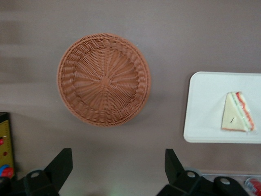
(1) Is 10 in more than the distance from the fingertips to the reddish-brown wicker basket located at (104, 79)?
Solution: no
